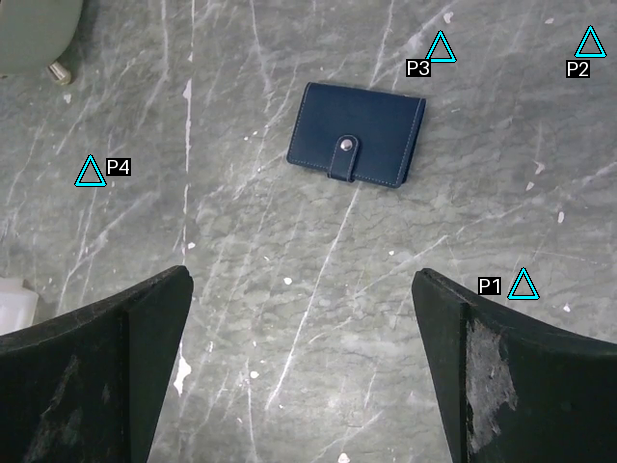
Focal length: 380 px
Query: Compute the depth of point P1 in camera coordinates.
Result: 28.7 cm
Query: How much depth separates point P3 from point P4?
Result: 12.1 cm
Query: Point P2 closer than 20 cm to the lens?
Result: No
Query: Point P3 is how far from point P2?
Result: 10.9 cm
